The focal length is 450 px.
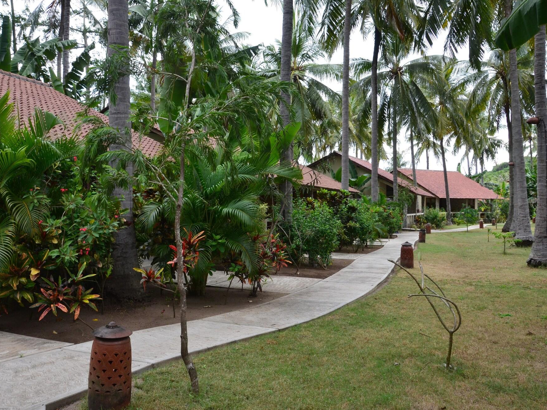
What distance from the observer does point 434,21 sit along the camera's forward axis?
51.4ft

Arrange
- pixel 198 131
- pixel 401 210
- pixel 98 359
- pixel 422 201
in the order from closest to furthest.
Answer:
1. pixel 98 359
2. pixel 198 131
3. pixel 401 210
4. pixel 422 201

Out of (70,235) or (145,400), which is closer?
(145,400)

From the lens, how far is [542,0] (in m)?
6.09

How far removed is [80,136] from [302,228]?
5942mm

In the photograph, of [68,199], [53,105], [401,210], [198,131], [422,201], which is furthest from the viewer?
[422,201]

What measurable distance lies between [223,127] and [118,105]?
304 cm

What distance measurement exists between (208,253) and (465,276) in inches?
278

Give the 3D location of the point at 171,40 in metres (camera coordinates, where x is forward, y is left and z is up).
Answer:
(5.88, 1.35, 2.19)

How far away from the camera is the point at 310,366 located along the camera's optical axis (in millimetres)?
4774

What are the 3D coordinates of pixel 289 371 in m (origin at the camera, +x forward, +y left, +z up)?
(4.61, -0.17, -1.72)

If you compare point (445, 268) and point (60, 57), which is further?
point (60, 57)

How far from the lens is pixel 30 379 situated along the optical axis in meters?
4.15

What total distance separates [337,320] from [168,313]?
2.67 meters

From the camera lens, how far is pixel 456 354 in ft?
17.1

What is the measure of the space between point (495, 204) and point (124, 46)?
161ft

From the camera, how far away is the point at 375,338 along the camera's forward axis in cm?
586

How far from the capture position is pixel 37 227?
5957 millimetres

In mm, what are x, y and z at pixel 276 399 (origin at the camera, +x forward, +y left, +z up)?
(3908, -26, -1710)

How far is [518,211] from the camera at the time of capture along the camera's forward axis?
1658 centimetres

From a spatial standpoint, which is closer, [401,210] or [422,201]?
[401,210]

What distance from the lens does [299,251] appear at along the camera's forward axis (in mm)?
12328

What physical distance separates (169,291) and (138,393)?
451 cm
